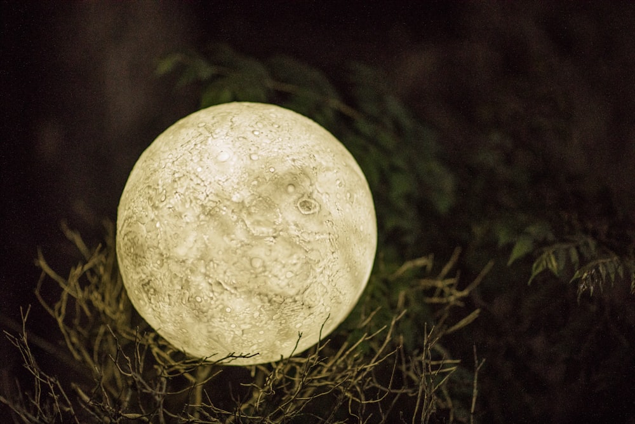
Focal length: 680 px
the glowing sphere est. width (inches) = 8
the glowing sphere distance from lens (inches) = 20
